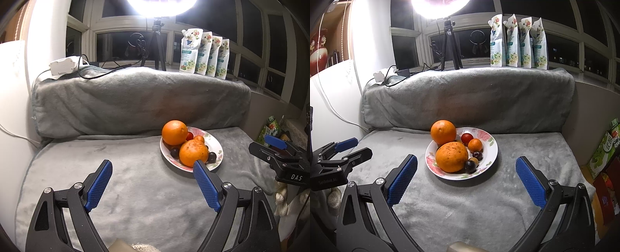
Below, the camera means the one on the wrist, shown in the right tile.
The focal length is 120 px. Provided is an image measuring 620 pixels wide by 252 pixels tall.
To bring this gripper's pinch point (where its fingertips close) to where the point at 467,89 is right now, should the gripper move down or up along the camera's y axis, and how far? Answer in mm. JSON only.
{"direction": "up", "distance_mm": 123}

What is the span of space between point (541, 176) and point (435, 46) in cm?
45.5

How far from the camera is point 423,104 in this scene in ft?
1.12

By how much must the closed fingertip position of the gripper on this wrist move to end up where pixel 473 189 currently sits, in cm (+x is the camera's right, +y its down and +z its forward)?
(1.4, 10.0, 8.5)

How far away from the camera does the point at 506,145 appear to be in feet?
1.02

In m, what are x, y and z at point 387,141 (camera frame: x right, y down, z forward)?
(-0.306, 0.073, 0.390)

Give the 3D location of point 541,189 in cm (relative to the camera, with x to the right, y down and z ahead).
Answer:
(5.2, 4.6, 6.0)

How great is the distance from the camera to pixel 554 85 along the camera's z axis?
0.817 ft

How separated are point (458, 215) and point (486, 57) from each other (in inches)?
42.18

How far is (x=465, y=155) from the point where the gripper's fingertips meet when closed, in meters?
0.12

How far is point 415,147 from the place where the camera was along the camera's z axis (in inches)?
13.71

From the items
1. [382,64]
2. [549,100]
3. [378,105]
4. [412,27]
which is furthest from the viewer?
[412,27]

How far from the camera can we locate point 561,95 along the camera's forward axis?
255 millimetres

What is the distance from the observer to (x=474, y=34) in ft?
2.92

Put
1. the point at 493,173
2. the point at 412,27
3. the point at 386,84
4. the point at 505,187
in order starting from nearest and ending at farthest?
the point at 505,187 < the point at 493,173 < the point at 386,84 < the point at 412,27

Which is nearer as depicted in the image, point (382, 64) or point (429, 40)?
point (382, 64)

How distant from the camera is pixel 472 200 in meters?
0.19

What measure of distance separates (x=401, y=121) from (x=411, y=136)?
0.278 feet

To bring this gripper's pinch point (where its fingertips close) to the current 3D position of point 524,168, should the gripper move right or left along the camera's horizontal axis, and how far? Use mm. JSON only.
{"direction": "right", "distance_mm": 52}

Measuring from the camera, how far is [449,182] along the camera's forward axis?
0.24 meters

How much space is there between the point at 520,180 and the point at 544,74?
27.3 centimetres

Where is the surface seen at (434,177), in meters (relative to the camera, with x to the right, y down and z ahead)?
(-0.073, 0.128, 0.252)

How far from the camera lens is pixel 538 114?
0.30m

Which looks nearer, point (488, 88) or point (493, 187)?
point (493, 187)

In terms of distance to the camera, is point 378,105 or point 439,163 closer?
point 439,163

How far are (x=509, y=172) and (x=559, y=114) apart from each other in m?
0.23

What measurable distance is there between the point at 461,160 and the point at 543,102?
0.27 m
